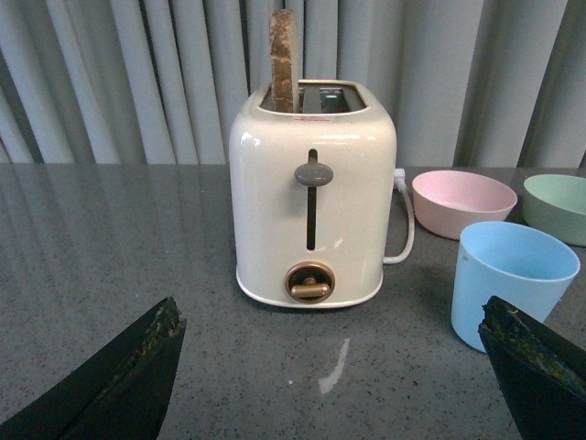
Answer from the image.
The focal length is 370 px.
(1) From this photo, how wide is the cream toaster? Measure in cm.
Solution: 11.4 centimeters
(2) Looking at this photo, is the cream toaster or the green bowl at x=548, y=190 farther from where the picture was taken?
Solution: the green bowl
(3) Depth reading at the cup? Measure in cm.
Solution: 29.1 centimeters
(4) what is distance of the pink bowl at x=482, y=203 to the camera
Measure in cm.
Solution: 45.2 centimeters
